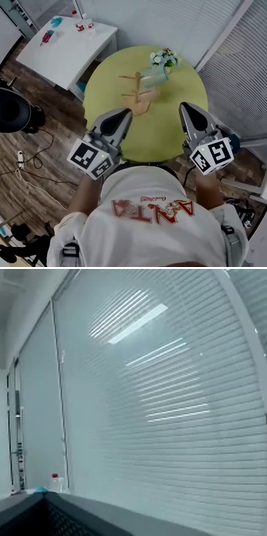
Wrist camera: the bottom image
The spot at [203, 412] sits 62 cm from the camera.
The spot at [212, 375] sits 60 cm from the camera.
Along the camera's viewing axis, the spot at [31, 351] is 165 cm out.
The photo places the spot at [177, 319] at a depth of 67 cm.
